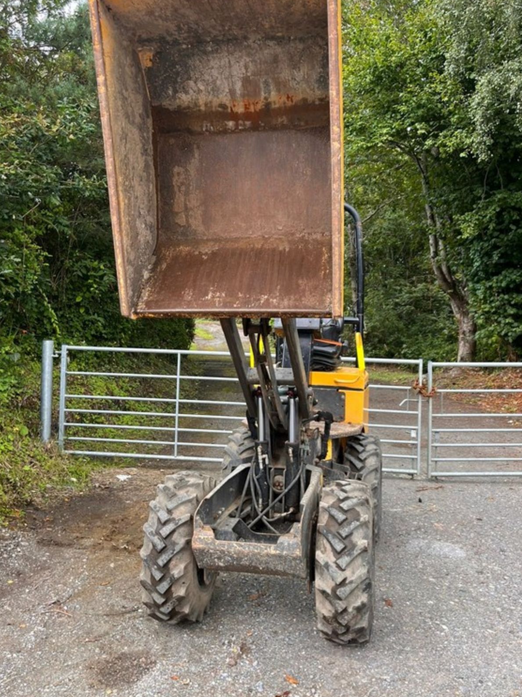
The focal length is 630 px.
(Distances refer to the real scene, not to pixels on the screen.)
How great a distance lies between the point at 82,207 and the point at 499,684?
7.68 metres

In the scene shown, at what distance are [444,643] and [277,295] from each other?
7.50 ft

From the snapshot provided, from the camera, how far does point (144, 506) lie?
5819mm

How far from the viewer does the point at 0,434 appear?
19.9 feet

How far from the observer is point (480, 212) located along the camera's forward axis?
14003 millimetres

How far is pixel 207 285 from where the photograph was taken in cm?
313

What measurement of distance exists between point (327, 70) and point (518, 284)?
1244 centimetres

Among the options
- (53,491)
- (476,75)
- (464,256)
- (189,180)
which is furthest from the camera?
(464,256)

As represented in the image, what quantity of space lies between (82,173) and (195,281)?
5.41 metres

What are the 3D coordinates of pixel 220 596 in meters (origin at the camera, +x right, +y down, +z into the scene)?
(-0.27, 1.61, 4.13)

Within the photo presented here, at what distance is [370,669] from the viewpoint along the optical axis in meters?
3.39

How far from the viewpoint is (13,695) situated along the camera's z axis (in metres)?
3.12

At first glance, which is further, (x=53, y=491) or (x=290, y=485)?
(x=53, y=491)

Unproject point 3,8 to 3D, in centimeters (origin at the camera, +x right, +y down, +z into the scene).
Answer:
(-313, -413, 739)

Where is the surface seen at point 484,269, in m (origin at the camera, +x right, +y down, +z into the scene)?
(5.20, -1.84, 14.63)

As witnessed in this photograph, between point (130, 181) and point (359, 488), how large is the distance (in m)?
2.14

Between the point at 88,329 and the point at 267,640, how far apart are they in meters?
6.50

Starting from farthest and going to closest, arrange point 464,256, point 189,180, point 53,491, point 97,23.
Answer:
1. point 464,256
2. point 53,491
3. point 189,180
4. point 97,23

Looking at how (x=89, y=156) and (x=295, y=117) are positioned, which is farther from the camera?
(x=89, y=156)

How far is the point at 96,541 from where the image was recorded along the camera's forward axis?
499 cm

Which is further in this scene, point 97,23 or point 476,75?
point 476,75

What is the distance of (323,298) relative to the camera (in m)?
2.94

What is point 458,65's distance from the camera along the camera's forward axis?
12340mm
